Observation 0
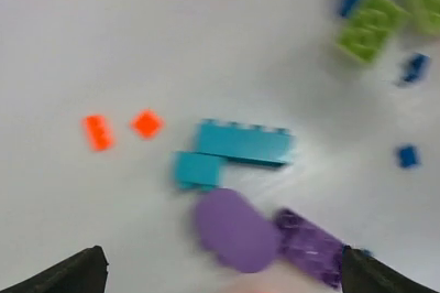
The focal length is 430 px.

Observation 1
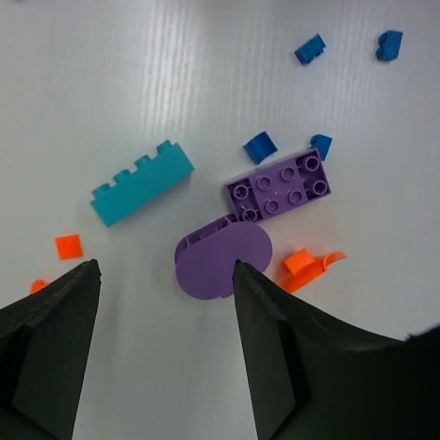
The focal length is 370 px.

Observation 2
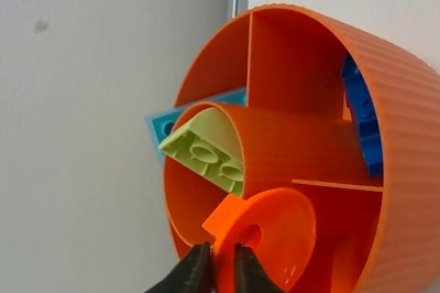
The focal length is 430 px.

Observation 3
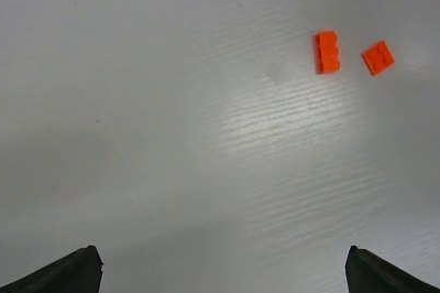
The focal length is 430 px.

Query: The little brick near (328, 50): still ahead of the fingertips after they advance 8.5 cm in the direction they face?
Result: Yes.
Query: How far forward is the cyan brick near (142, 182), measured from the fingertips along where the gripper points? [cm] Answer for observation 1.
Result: 7.9
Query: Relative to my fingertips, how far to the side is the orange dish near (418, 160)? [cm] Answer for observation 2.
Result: 6.9 to the right
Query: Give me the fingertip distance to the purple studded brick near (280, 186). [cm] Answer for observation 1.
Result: 11.8
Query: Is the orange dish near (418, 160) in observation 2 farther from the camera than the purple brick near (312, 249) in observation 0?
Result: No.
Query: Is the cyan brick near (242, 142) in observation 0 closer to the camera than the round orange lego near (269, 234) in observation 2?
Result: No.
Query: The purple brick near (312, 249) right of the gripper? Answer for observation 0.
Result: Yes.
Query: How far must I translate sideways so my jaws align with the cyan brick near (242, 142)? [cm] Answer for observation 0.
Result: 0.9 to the right
